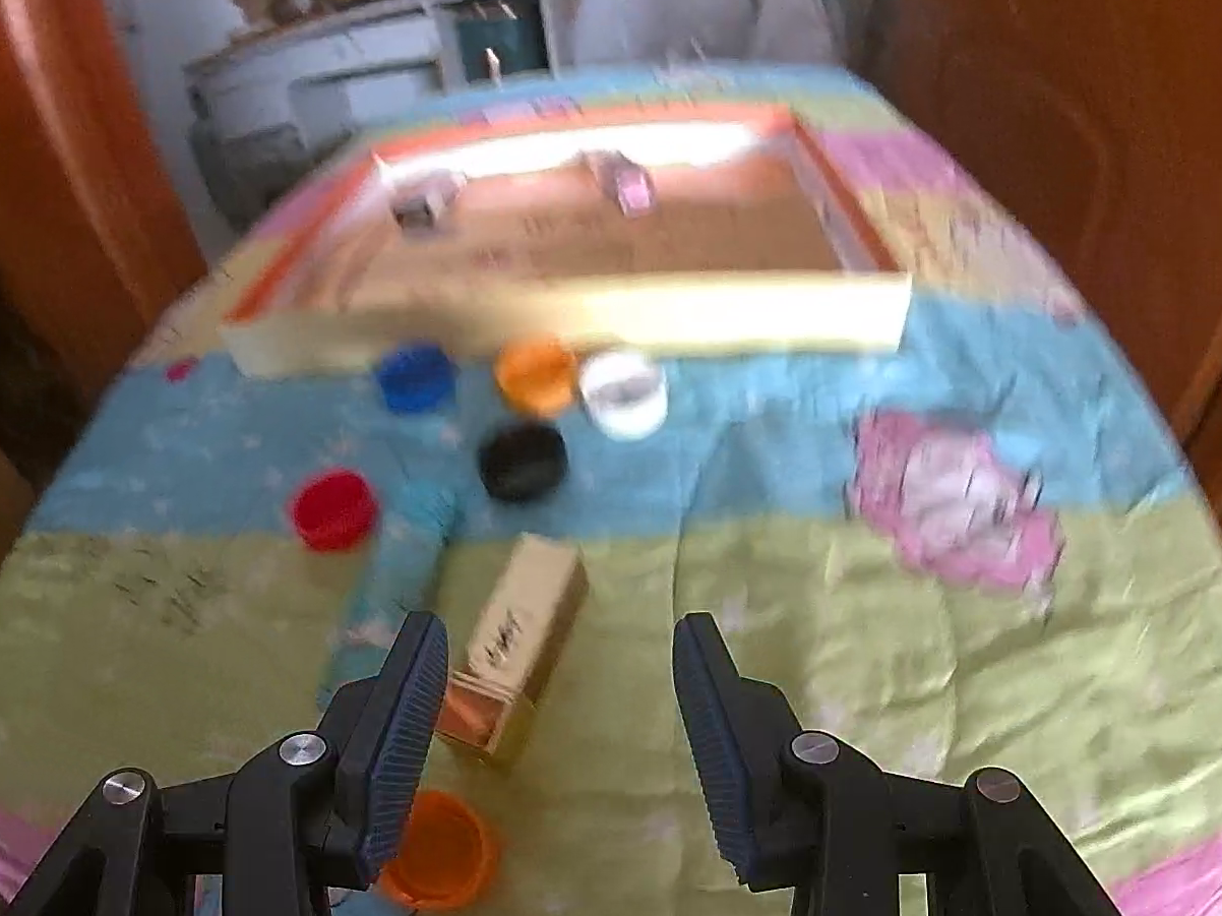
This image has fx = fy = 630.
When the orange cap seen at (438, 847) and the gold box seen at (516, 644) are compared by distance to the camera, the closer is the orange cap.
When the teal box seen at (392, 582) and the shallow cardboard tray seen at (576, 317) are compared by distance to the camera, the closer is the teal box.
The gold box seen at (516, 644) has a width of 0.022 m.
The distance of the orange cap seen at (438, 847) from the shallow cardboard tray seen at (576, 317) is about 0.187 m.
